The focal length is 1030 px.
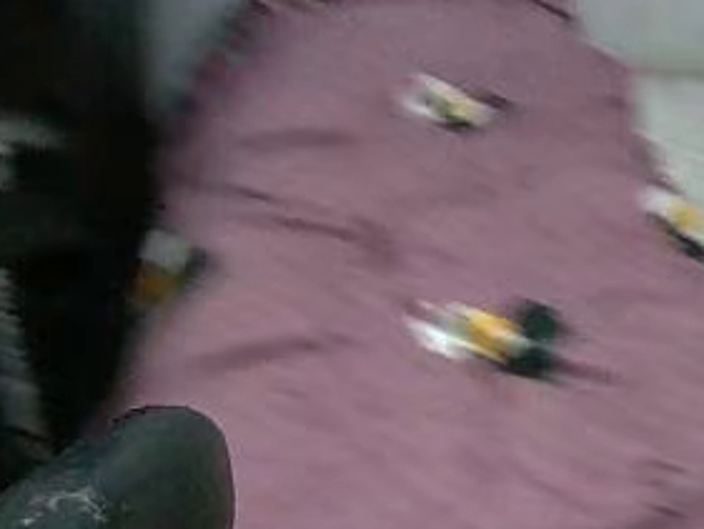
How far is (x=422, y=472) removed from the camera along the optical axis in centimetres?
61.1

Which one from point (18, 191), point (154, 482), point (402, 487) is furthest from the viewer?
point (18, 191)

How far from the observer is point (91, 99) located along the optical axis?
108.9cm

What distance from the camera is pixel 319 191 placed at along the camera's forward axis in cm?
95.3

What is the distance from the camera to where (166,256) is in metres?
0.898

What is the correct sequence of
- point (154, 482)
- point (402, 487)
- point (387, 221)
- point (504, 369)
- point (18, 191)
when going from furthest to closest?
point (18, 191) > point (387, 221) > point (504, 369) > point (402, 487) > point (154, 482)

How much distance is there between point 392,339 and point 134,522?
677 mm

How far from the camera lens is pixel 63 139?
1.097 metres

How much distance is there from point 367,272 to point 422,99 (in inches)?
14.13

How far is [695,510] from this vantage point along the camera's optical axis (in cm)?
58.3

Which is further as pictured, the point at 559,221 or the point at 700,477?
the point at 559,221

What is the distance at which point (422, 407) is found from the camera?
2.214 ft

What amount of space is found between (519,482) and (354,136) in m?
0.533

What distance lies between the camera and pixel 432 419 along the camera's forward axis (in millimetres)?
663

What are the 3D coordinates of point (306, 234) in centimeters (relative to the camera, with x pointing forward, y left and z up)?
(89.1, 3.7, 2.4)

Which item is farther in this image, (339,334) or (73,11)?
(73,11)

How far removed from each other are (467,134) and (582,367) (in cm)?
42.2

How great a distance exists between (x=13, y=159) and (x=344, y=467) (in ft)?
2.067

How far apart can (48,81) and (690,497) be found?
0.771m

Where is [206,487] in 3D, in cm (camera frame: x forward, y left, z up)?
(9.5, 1.3, -2.1)

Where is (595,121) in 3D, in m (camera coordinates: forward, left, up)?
(1.150, -0.273, 0.160)

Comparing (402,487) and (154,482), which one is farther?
(402,487)

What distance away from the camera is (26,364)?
112.9cm
